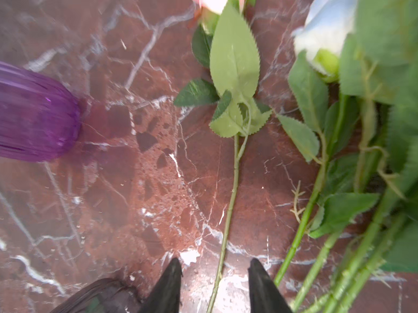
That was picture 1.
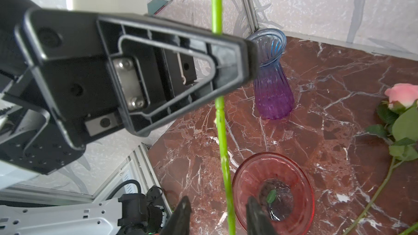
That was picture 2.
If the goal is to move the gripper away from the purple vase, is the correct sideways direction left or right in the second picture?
left
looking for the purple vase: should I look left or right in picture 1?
left
